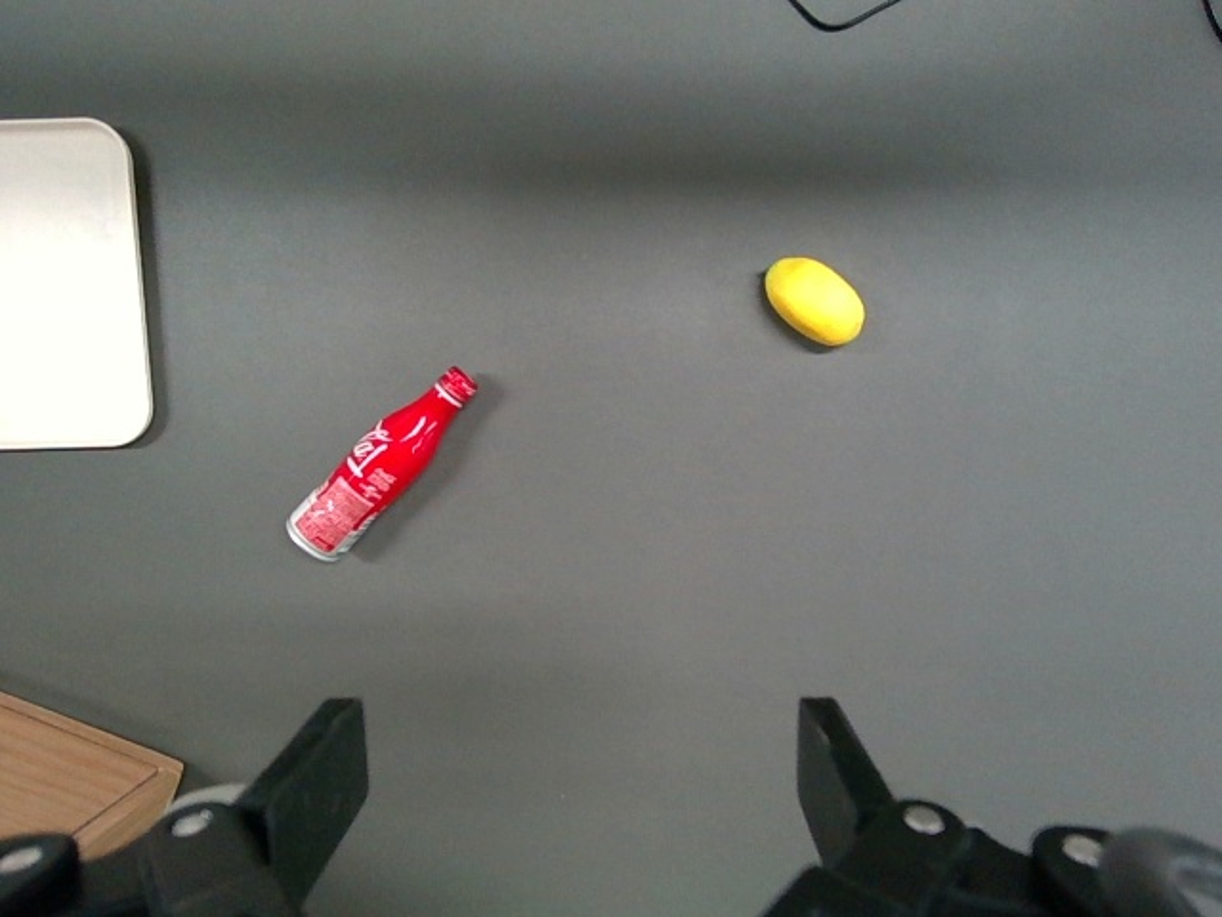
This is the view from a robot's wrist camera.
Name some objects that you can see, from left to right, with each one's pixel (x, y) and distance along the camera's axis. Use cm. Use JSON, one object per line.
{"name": "red bottle", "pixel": [401, 446], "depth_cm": 54.3}
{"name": "yellow lemon", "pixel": [810, 297], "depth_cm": 53.7}

